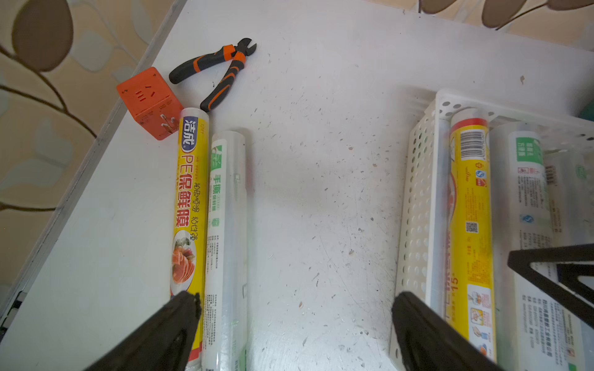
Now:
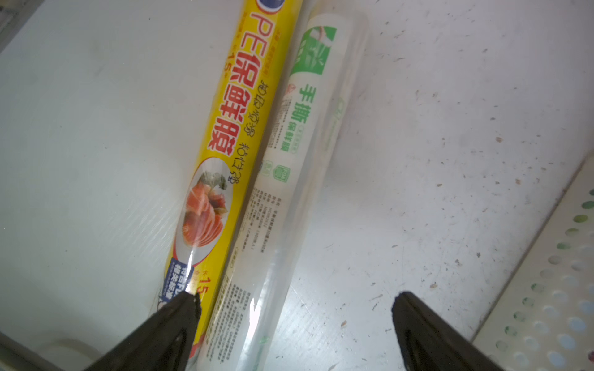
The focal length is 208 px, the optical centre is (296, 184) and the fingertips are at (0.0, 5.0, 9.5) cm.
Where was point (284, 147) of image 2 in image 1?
[213, 209]
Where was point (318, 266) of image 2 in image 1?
[269, 273]
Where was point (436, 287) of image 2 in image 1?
[354, 252]
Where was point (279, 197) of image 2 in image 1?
[217, 235]
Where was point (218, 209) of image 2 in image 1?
[189, 257]
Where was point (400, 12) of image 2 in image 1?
[265, 114]
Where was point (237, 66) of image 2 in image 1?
[180, 182]
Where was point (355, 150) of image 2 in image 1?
[268, 192]
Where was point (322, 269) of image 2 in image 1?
[273, 273]
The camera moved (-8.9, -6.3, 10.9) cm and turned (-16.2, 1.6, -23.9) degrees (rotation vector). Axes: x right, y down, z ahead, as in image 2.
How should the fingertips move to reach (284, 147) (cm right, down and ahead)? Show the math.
Match in image 1: (213, 209)
Lens distortion: small
Corrected for the turn = (213, 209) rotated by (16.2, -1.6, 23.9) degrees = (213, 113)
Shift in x = 213 - 284 = -71 px
Pixels from centre = 213 - 296 = -83 px
Depth = (focal length * move right - pixels from centre * move ahead) / shift = (208 * (-8.9) - (-83) * 10.9) / (-71) = (-1851.2 - (-904.7)) / (-71) = -946.5 / (-71) = 13.3 cm
Right of the camera ~ -0.8 cm
Down from the camera ~ -2.2 cm
Offset = (right, down, depth) - fingertips = (-0.8, -2.2, 13.3) - (0.0, 5.0, 9.5) = (-0.8, -7.2, 3.8) cm
Is that point where the fingertips would close? no
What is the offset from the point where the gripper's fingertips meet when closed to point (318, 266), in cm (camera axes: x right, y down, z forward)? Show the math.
Match in image 1: (269, 273)
Lens distortion: small
Corrected for the turn = (269, 273) rotated by (16.2, -1.6, 23.9) degrees = (245, 193)
Shift in x = 245 - 318 = -73 px
Pixels from centre = 245 - 296 = -51 px
Depth = (focal length * move right - pixels from centre * move ahead) / shift = (208 * (-8.9) - (-51) * 10.9) / (-73) = (-1851.2 - (-555.9)) / (-73) = -1295.3 / (-73) = 17.7 cm
Right of the camera ~ 1.9 cm
Down from the camera ~ 6.6 cm
Offset = (right, down, depth) - fingertips = (1.9, 6.6, 17.7) - (0.0, 5.0, 9.5) = (1.9, 1.6, 8.2) cm
Is that point where the fingertips would close? no
